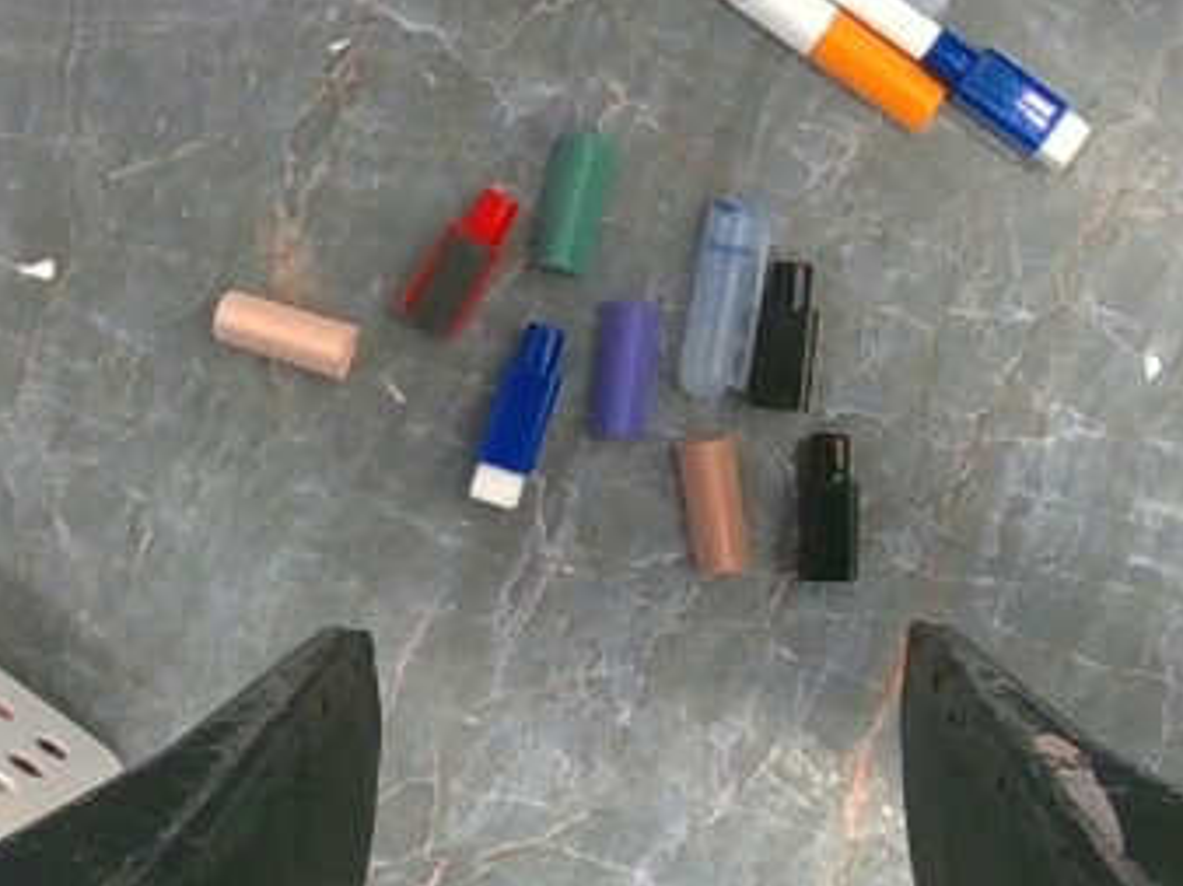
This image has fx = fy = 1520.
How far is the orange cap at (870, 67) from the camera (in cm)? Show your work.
Physical span ≈ 3.0 cm
Edges: (823, 33), (934, 114)
Span in the image = sqrt((934 - 823)^2 + (114 - 33)^2) = 137 px
Depth = focal length * physical span / span in the image = 1520 * 3.0 / 137 = 33.3 cm
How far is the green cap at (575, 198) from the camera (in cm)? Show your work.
Physical span ≈ 3.1 cm
Edges: (558, 272), (590, 135)
Span in the image = sqrt((590 - 558)^2 + (272 - 135)^2) = 141 px
Depth = focal length * physical span / span in the image = 1520 * 3.1 / 141 = 33.4 cm
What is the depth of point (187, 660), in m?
0.35
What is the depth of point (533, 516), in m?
0.35
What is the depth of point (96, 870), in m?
0.09
